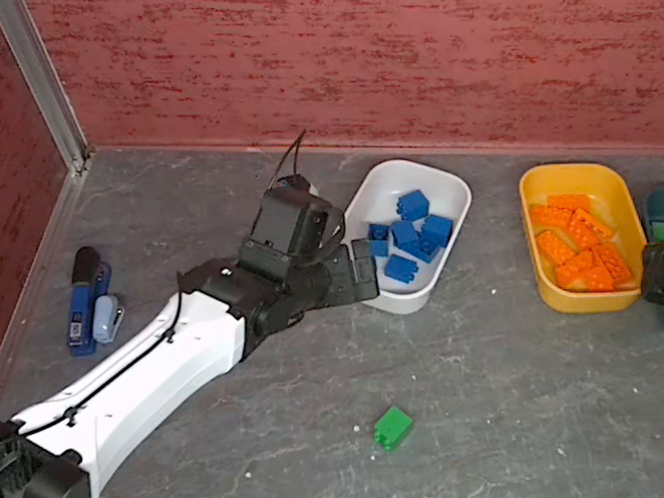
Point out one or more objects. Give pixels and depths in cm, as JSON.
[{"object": "orange lego", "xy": [550, 240], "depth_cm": 109.9}, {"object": "blue lego", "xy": [435, 231], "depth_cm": 109.6}, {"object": "green lego large", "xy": [392, 425], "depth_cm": 89.8}, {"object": "large blue stapler", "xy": [92, 277], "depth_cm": 104.8}]
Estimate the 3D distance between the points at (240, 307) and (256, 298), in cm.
1.8
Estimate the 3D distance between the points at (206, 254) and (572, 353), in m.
0.559
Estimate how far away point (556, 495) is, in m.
0.877
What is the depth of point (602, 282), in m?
1.063
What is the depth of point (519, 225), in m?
1.123
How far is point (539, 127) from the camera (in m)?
1.232
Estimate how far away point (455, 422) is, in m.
0.935
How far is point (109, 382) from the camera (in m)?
0.500
